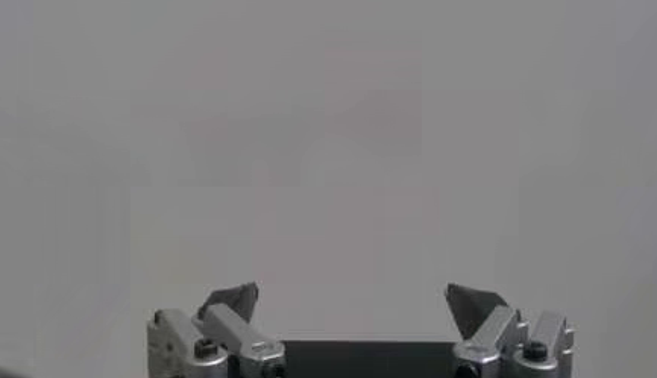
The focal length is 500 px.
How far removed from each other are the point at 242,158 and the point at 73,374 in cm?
33.8

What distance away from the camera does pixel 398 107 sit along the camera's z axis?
0.508 m

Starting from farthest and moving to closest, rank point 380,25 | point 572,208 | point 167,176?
1. point 167,176
2. point 380,25
3. point 572,208

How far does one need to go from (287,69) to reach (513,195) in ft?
0.888

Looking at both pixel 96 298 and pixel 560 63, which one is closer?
pixel 560 63

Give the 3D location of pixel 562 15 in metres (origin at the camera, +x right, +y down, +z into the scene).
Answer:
(0.230, -0.171, 0.482)

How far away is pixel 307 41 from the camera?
54.0 centimetres

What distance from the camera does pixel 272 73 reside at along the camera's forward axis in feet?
1.802

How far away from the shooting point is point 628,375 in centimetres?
47.6

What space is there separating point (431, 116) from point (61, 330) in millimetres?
510

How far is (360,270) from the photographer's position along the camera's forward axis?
20.15 inches

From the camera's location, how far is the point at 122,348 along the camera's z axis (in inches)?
23.22

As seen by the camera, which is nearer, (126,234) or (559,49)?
(559,49)

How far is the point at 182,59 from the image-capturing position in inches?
22.78

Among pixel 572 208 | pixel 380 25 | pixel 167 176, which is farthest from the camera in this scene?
pixel 167 176

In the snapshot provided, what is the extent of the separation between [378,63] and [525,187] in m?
0.193

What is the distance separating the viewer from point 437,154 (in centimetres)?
49.5

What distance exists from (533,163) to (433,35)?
0.162 metres

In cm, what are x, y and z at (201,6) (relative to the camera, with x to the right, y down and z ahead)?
(-14.7, -21.0, 56.6)

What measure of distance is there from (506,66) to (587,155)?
0.115 m

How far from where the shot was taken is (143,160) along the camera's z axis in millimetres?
589

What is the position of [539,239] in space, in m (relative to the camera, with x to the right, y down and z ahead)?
(0.200, 0.047, 0.470)
